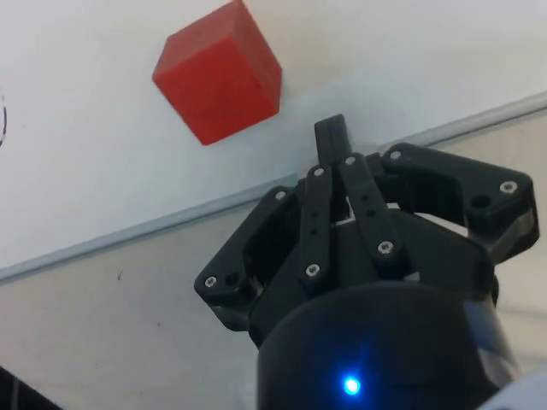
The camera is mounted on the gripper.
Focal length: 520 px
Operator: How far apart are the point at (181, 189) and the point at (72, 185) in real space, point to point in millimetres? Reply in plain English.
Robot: The estimated distance from the point at (72, 185) to the point at (181, 189) is 82mm.
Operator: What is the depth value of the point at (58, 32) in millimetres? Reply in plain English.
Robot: The point at (58, 32) has a depth from the camera of 309mm.
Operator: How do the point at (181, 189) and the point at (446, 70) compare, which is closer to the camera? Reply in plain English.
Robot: From the camera's viewpoint, the closer of the point at (181, 189) and the point at (446, 70) is the point at (446, 70).
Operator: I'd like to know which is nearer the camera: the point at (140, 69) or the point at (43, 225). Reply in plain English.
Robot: In this photo, of the point at (140, 69) and the point at (43, 225), the one closer to the camera is the point at (140, 69).
